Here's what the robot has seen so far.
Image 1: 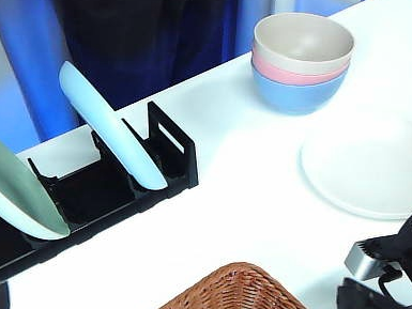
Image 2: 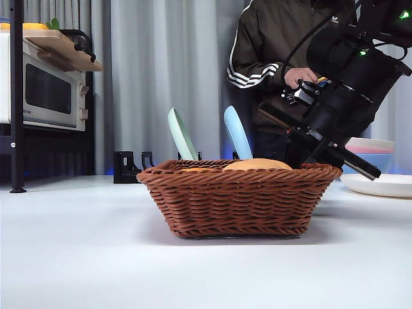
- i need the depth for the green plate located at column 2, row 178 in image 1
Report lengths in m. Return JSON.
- {"answer_m": 0.560}
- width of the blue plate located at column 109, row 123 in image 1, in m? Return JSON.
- {"answer_m": 0.031}
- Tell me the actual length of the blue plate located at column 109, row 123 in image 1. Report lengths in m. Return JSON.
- {"answer_m": 0.191}
